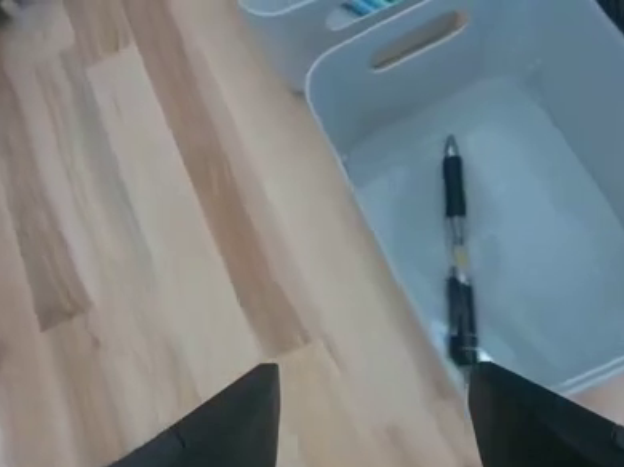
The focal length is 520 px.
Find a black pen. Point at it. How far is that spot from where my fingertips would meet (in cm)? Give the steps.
Where the fingertips would meet: at (375, 378), depth ≈ 10.9 cm
Black pen: at (463, 343), depth ≈ 28.4 cm
Forward = object depth − fingertip depth = 28.4 − 10.9 = 17.5 cm
Right of the fingertips ≈ 6.5 cm
Down from the fingertips ≈ 1.1 cm
Straight-line distance = √(forward² + right² + down²) = √(17.5² + 6.5² + 1.1²) = 18.7 cm
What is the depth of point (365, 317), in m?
0.305
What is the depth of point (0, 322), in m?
0.349
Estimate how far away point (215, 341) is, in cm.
31.8
